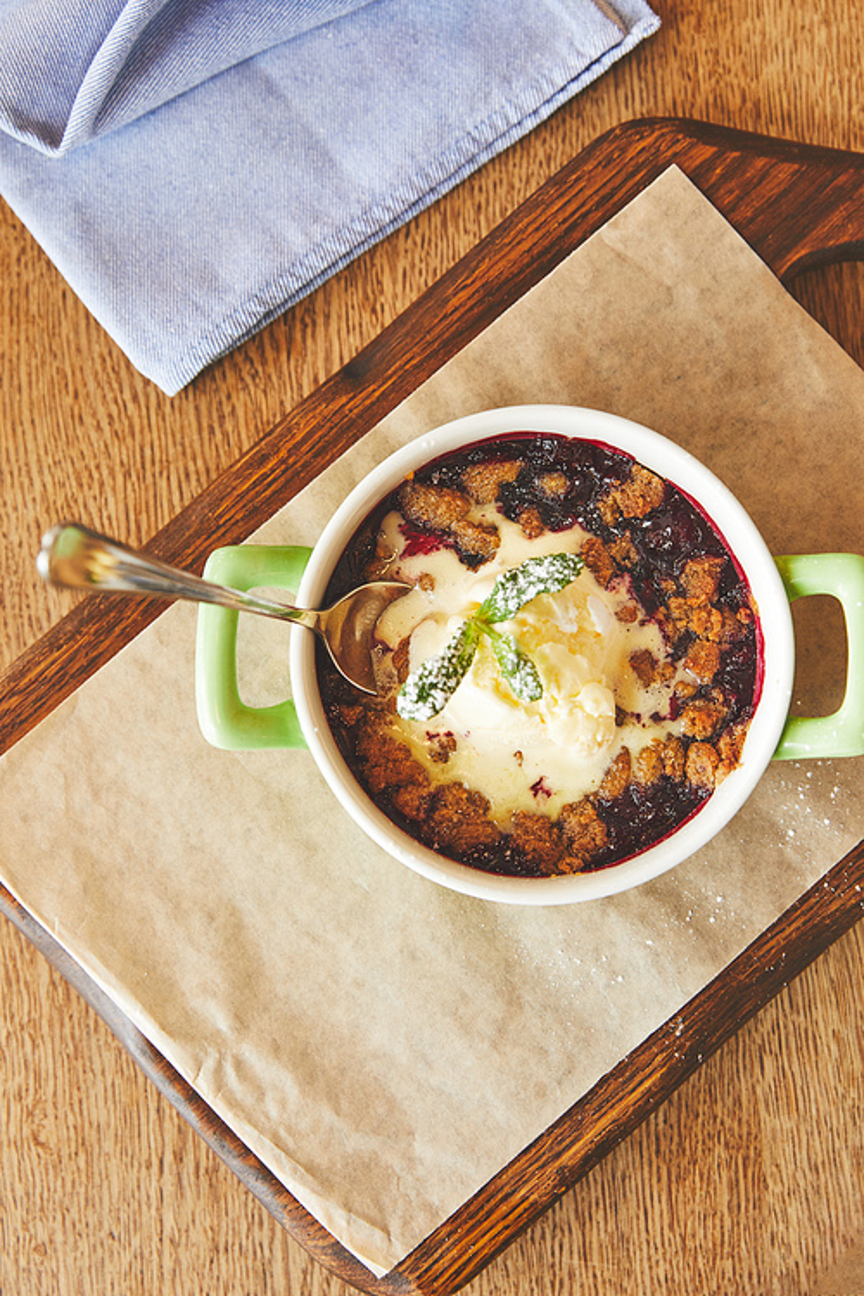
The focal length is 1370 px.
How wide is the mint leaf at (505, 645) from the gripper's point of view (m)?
0.028 meters
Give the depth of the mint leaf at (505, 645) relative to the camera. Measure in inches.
14.6 inches
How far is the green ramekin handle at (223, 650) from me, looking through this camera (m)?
0.370 meters
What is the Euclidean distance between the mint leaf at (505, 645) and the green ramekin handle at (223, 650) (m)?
0.076 meters
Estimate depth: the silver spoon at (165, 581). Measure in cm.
31.7 centimeters
